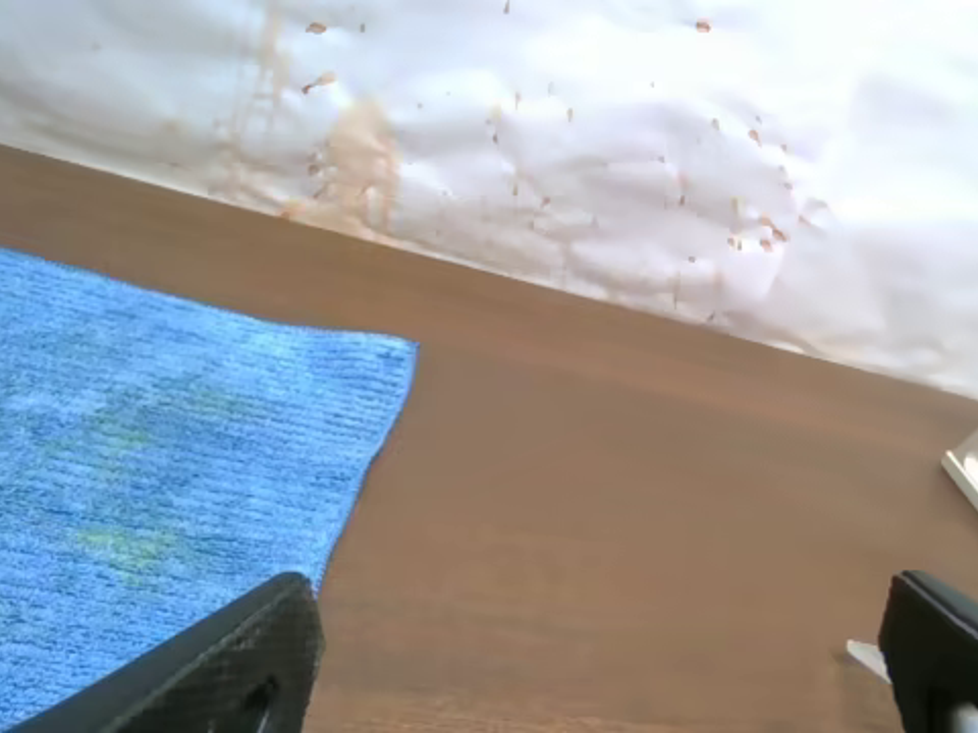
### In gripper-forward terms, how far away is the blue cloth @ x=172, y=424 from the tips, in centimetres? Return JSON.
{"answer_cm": 18.9}

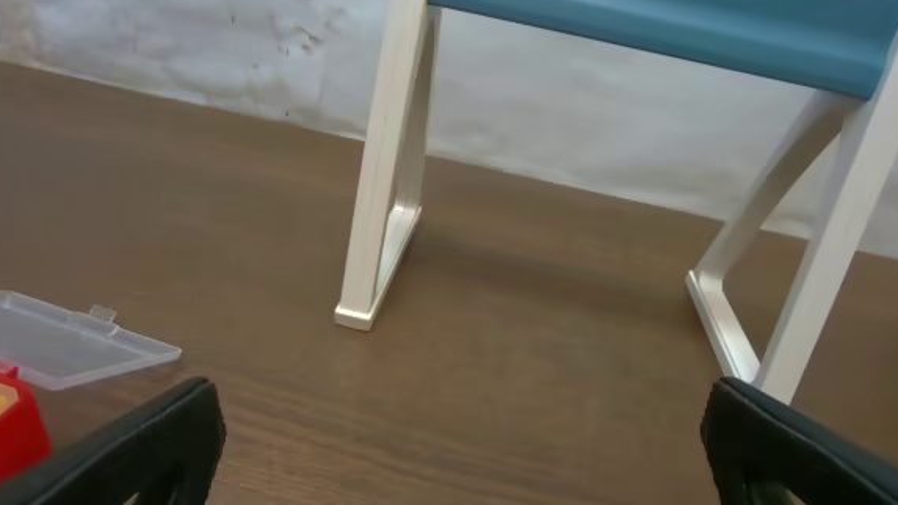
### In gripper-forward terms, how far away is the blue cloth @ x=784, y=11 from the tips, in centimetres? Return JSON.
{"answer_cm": 23.4}

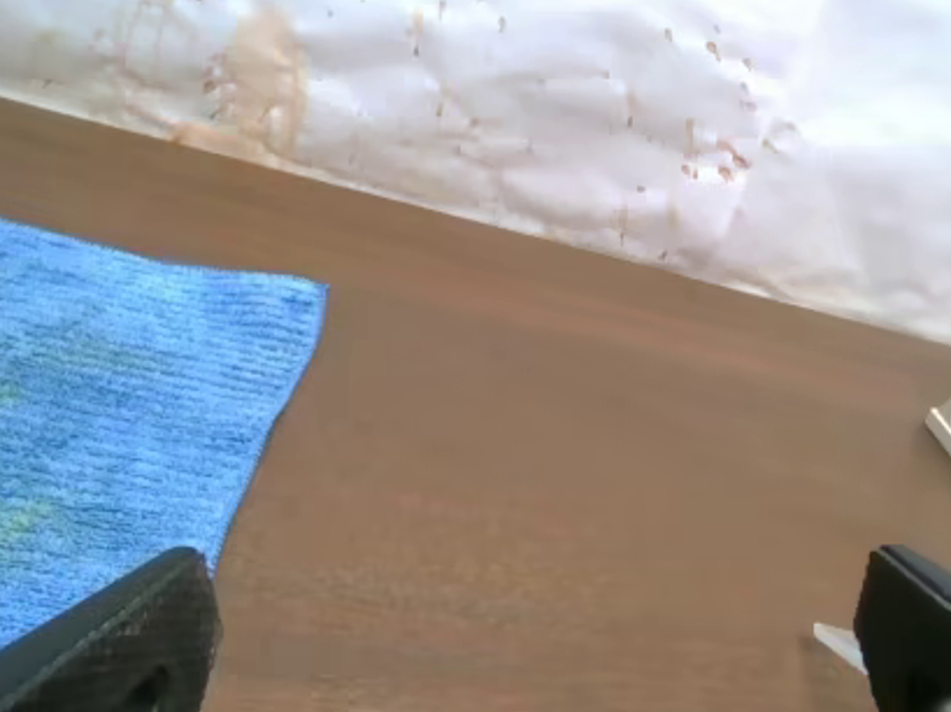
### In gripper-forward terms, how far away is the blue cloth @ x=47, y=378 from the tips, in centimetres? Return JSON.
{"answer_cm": 18.9}

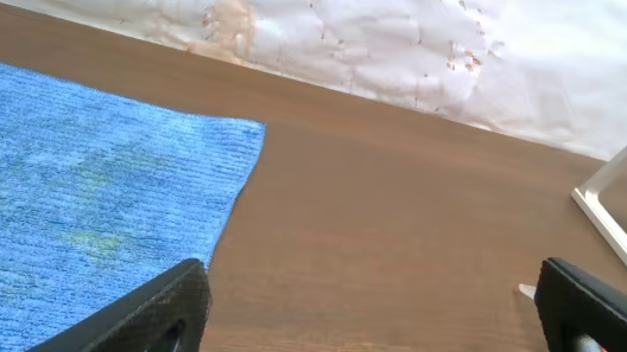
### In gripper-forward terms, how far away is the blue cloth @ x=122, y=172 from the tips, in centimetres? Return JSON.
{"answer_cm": 18.9}

